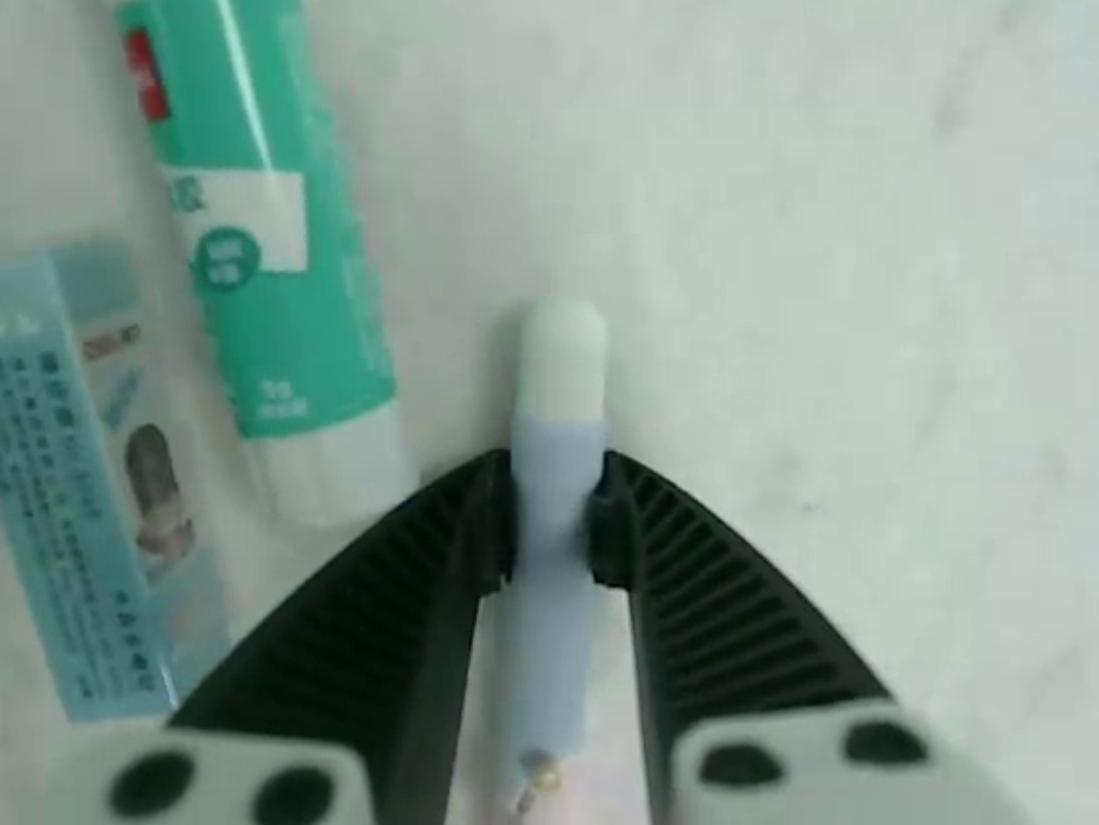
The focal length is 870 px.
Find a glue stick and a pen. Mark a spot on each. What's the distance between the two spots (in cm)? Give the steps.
Glue stick: pixel (263, 205), depth ≈ 12.0 cm
Pen: pixel (545, 454), depth ≈ 13.3 cm
Offset in the image plane ≈ 5.2 cm
Depth offset = 13.3 − 12.0 = 1.3 cm
Straight-line distance = √(offset in the image plane² + depth offset²) = √(5.2² + 1.3²) = 5.4 cm
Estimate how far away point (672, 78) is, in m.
0.141
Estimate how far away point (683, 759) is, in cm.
7.5
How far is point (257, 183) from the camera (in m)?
0.119
